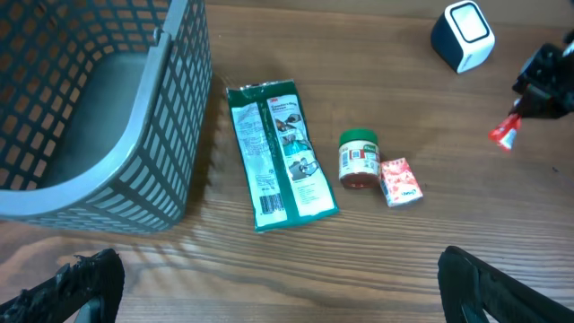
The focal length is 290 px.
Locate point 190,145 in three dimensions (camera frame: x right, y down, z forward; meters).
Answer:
(-0.145, -0.024, 0.435)

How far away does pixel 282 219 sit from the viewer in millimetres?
461

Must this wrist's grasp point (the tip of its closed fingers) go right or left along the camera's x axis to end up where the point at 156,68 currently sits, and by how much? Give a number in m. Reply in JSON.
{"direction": "left", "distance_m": 0.109}

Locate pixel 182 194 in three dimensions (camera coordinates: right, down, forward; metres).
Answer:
(-0.152, 0.046, 0.418)

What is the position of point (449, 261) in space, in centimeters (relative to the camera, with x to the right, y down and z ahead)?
(4.7, 2.9, 8.4)

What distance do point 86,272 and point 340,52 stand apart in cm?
66.2

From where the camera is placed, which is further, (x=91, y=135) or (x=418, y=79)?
(x=418, y=79)

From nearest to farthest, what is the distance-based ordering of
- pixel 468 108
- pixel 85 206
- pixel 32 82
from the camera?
pixel 85 206 → pixel 32 82 → pixel 468 108

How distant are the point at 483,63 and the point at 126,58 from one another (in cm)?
77.4

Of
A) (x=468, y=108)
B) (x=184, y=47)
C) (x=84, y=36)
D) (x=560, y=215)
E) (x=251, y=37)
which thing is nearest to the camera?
(x=184, y=47)

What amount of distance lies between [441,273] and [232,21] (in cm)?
72.5

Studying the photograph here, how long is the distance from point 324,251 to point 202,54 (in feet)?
1.172

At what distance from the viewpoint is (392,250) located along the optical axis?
0.461 metres

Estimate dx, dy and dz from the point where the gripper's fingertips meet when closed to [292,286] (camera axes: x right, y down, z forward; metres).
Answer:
(0.008, 0.152, 0.339)

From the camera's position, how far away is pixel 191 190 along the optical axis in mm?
497

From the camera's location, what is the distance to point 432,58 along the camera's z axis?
652 millimetres

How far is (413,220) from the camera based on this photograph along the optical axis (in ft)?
1.589

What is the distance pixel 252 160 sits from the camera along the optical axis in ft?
1.671

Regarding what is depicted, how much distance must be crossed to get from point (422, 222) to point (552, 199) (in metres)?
0.247

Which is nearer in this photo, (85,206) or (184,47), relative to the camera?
(85,206)

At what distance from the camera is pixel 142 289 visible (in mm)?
424

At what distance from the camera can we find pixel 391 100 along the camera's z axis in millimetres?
594

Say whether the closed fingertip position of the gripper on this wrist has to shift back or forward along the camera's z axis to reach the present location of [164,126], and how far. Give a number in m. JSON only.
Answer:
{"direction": "forward", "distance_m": 0.211}

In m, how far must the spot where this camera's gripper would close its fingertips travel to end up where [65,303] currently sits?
0.058

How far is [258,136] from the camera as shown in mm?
529

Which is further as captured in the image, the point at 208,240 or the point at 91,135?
the point at 91,135

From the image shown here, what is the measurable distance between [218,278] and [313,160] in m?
0.242
